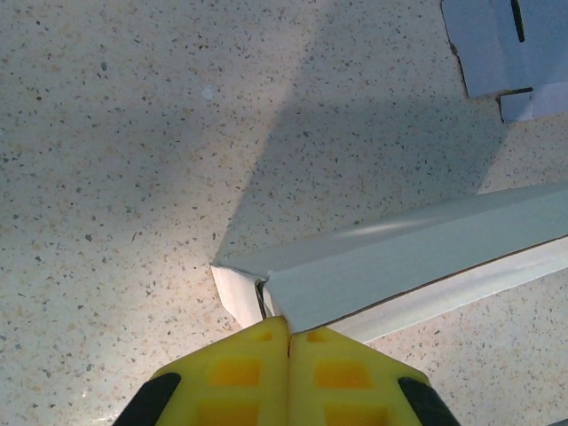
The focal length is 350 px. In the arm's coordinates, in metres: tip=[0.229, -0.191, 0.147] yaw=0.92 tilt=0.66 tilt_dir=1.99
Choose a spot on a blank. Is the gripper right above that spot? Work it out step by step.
Blank: pixel (506, 44)
Going straight down, the gripper lands at: (232, 296)
Gap right in the image ≈ 0.237 m
Gap up in the image ≈ 0.196 m
Image right, in the arm's axes = (cos(yaw), sin(yaw)) = (cos(0.92), sin(0.92)) = (0.606, 0.796)
Image up, in the arm's axes = (-sin(yaw), cos(yaw)) = (-0.796, 0.606)
Move = gap right × image right + gap up × image up = 0.237 × (0.606, 0.796) + 0.196 × (-0.796, 0.606) = (-0.012, 0.307) m
Target = tip + move = (0.229, -0.191) + (-0.012, 0.307) = (0.217, 0.116) m
Length of the move = √((-0.012)² + 0.307²) = 0.307 m
Lined up (within 0.02 m)? 0.307 ≥ 0.02, so no
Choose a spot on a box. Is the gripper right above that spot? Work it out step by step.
Box: pixel (417, 257)
Going straight down, the gripper lands at: (232, 296)
Gap right in the image ≈ 0.044 m
Gap up in the image ≈ 0.021 m
Image right, in the arm's axes = (cos(yaw), sin(yaw)) = (cos(0.92), sin(0.92)) = (0.606, 0.796)
Image up, in the arm's axes = (-sin(yaw), cos(yaw)) = (-0.796, 0.606)
Move = gap right × image right + gap up × image up = 0.044 × (0.606, 0.796) + 0.021 × (-0.796, 0.606) = (0.010, 0.048) m
Target = tip + move = (0.229, -0.191) + (0.010, 0.048) = (0.239, -0.143) m
Length of the move = √(0.010² + 0.048²) = 0.049 m
Lined up (within 0.02 m)? 0.049 ≥ 0.02, so no
